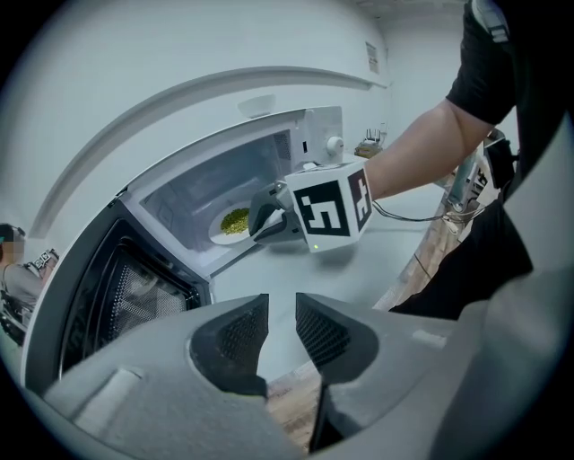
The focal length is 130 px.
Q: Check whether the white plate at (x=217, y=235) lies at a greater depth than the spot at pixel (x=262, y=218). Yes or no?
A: Yes.
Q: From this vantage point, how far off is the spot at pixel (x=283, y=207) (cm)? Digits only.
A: 15.5
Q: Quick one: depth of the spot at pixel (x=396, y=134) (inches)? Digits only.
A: 78.4
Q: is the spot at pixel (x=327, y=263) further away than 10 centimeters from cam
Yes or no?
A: Yes.
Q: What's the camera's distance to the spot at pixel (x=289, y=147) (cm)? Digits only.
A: 25.7
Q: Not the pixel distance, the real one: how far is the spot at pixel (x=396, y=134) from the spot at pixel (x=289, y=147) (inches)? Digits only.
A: 133.0
